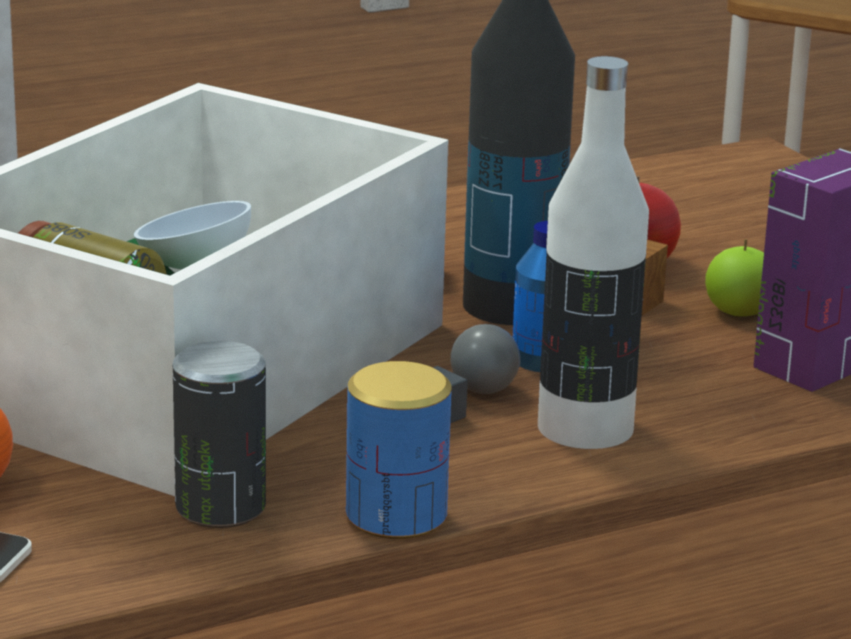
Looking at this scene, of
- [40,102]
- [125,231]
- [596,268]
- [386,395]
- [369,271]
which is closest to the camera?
[386,395]

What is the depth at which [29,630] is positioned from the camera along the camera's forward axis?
1.522 meters

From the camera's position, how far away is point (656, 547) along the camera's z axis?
294.6 cm

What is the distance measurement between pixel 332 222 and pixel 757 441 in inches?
14.81

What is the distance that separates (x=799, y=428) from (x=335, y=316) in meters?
0.381

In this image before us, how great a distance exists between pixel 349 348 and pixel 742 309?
36.8 cm

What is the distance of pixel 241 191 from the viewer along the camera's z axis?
6.717 ft

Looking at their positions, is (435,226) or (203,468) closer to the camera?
(203,468)

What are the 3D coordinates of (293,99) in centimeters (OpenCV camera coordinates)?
(-26.3, -43.8, 456.3)

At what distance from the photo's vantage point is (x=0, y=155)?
148.90 inches

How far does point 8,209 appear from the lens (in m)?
1.842

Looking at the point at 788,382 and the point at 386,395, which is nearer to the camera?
the point at 386,395

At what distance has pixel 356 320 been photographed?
186.4 cm

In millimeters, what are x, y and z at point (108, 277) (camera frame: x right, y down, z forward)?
(-229, -31, 1658)

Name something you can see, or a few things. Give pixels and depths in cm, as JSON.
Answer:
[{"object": "bottle", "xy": [594, 278], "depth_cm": 172.8}, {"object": "bowl", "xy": [195, 232], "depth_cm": 179.7}]

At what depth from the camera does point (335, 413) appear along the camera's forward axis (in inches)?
72.07

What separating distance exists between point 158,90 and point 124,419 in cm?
295.7

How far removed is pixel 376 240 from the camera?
186.1 centimetres
